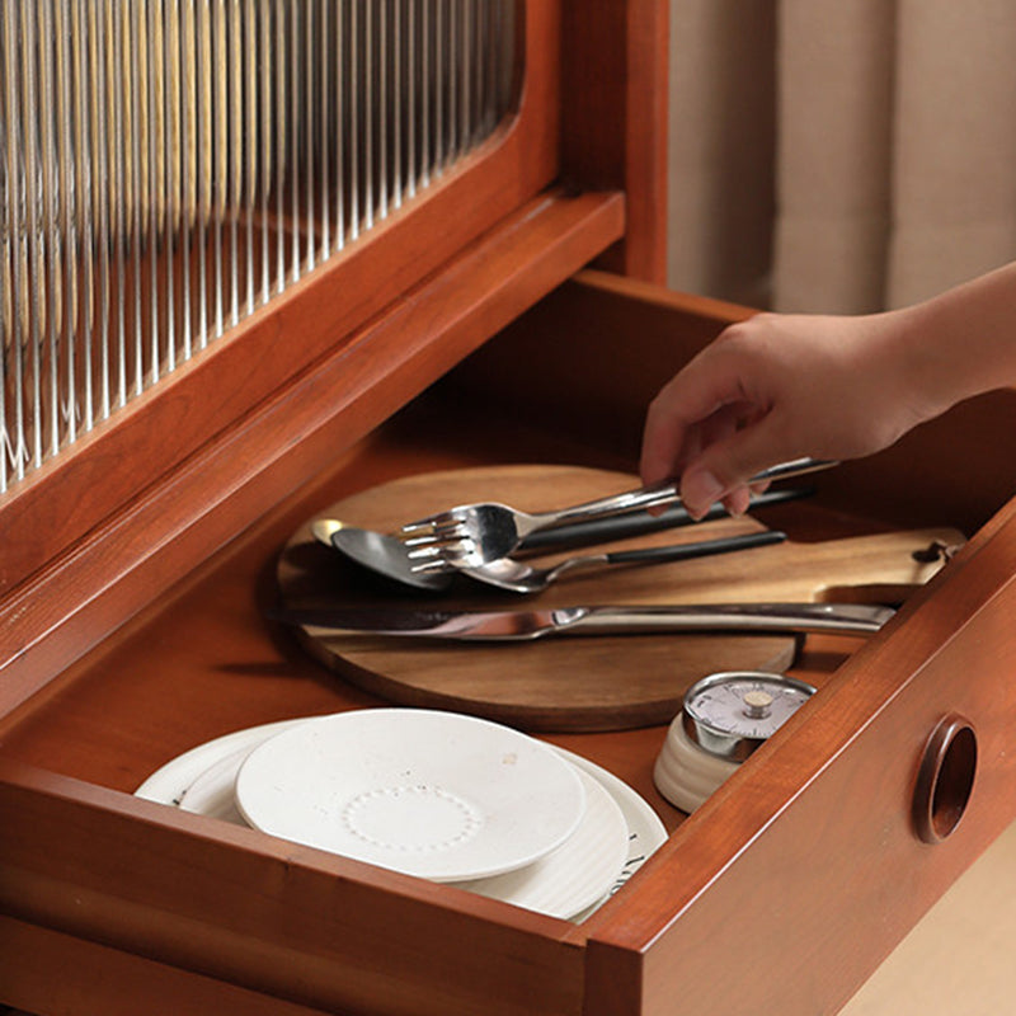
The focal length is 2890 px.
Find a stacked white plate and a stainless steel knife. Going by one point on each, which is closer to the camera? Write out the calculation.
Stacked white plate: at (426, 800), depth: about 107.7 cm
Stainless steel knife: at (589, 619), depth: about 119.0 cm
Compare the depths: 107.7 < 119.0
Closer to the camera: stacked white plate
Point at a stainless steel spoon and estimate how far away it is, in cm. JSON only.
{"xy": [513, 572], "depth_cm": 123.4}
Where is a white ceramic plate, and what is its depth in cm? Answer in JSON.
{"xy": [219, 802], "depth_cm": 107.6}
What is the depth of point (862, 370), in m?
1.173
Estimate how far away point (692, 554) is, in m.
1.262
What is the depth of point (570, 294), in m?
1.390
